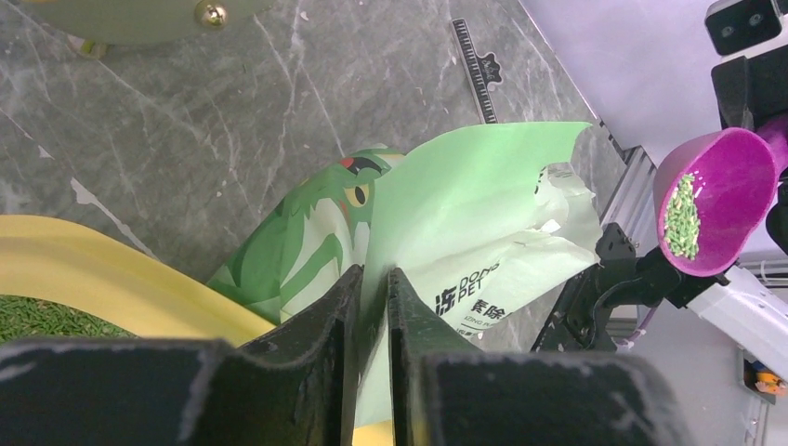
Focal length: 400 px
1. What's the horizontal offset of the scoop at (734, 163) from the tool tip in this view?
20.0 cm right.
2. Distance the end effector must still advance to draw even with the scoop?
~9.2 cm.
